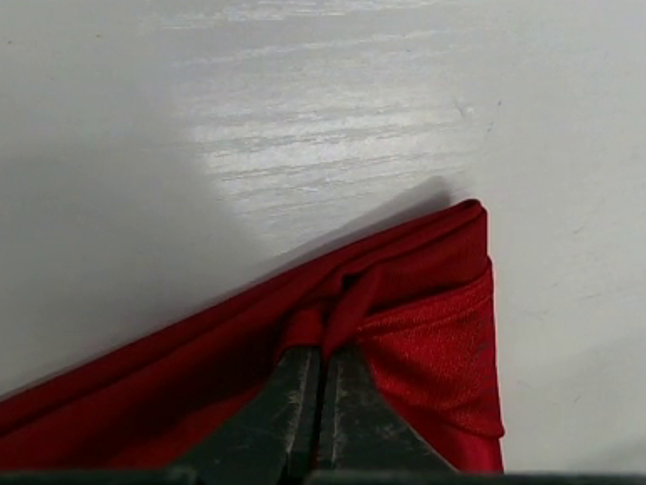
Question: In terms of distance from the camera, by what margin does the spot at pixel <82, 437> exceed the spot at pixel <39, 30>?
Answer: Roughly 3.4 centimeters.

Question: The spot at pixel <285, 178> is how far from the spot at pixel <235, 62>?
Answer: My estimate is 2.5 centimeters.

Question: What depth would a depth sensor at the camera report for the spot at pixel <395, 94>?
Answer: Approximately 13.4 centimeters.

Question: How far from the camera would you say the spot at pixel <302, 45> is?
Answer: Roughly 12.1 centimeters.

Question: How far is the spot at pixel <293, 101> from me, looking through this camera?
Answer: 12.5 centimeters or so.

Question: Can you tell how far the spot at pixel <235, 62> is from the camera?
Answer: Its depth is about 11.8 centimeters.

